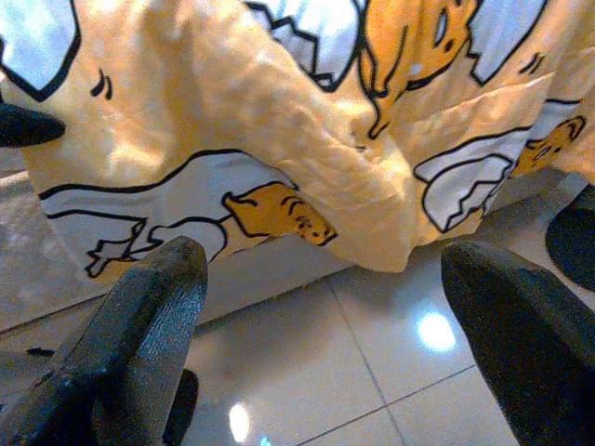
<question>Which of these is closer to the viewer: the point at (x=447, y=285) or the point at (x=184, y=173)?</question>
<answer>The point at (x=447, y=285).</answer>
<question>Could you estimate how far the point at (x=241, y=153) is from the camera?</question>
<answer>14.0 in.</answer>
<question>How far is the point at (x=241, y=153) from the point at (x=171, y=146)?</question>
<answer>2.5 in.</answer>
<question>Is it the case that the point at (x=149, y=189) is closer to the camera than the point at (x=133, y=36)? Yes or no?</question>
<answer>No.</answer>
